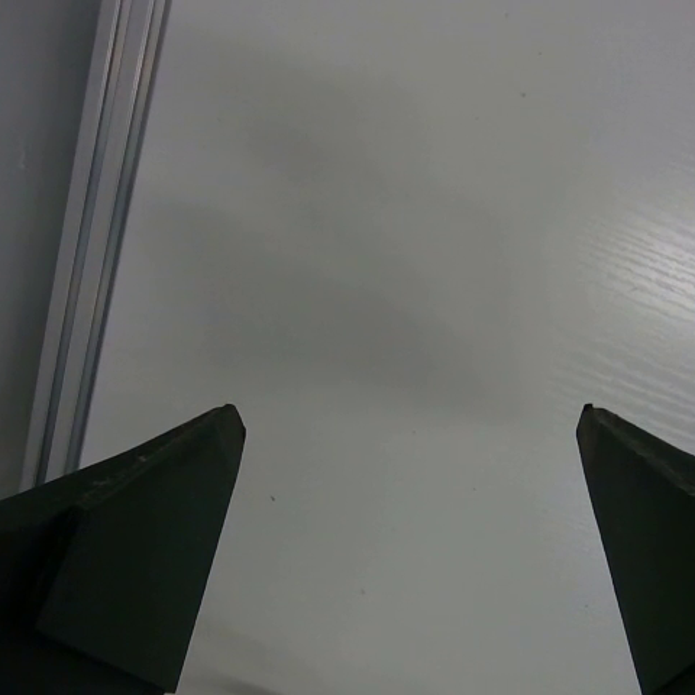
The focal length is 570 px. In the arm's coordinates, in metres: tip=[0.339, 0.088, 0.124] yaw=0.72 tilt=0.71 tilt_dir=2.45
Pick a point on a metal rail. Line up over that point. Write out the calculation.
Metal rail: pixel (87, 246)
Spot straight below the gripper: (452, 345)
Error right in the picture ≈ -0.192 m
Error up in the picture ≈ 0.048 m
Picture right, in the arm's axes = (cos(yaw), sin(yaw)) = (cos(0.72), sin(0.72)) = (0.752, 0.659)
Picture up, in the arm's axes = (-sin(yaw), cos(yaw)) = (-0.659, 0.752)
Move = error right * picture right + error up * picture up = -0.192 * (0.752, 0.659) + 0.048 * (-0.659, 0.752) = (-0.176, -0.090) m
Target = tip + move = (0.339, 0.088) + (-0.176, -0.090) = (0.163, -0.002) m
Distance to move = sqrt((-0.176)^2 + (-0.090)^2) = 0.198 m
Lined up before moving (within 0.02 m)? 0.198 >= 0.02, so no
